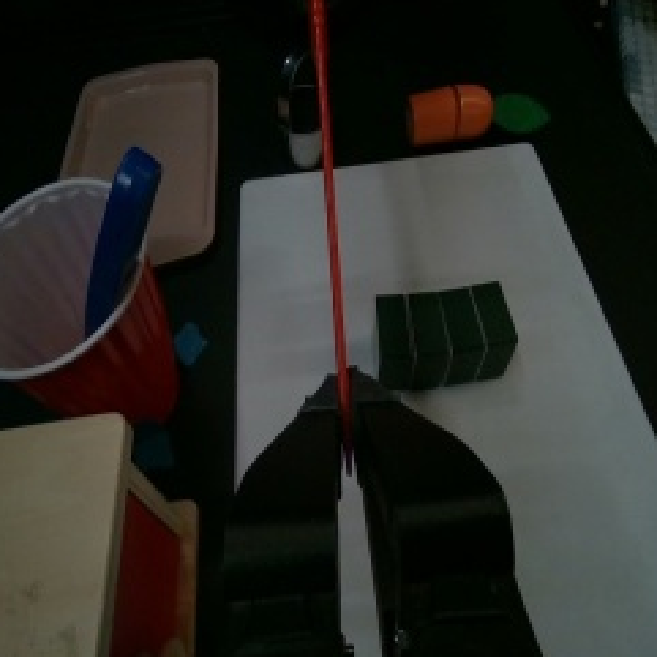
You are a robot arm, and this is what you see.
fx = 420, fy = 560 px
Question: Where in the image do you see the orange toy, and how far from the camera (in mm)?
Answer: column 453, row 107, 373 mm

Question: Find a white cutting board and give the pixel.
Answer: column 527, row 249

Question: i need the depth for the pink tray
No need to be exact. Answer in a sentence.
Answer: The camera is 434 mm from the pink tray.

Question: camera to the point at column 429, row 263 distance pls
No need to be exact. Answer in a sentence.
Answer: It's roughly 336 mm from the lens.

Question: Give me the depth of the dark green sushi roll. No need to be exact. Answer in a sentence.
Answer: The depth is 263 mm.

